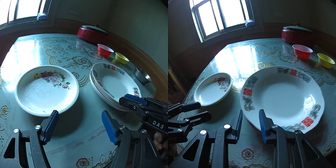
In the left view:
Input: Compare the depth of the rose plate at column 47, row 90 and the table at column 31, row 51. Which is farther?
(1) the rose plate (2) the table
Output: 2
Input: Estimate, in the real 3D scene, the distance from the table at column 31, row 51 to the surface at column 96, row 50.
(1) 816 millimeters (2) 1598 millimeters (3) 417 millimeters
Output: 3
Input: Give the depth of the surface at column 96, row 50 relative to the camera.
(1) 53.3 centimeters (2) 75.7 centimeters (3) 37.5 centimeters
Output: 1
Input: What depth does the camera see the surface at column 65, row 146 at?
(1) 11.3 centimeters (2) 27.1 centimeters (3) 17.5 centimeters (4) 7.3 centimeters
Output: 1
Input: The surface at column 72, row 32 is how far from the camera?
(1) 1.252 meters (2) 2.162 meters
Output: 1
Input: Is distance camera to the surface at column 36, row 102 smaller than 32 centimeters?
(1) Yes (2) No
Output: 1
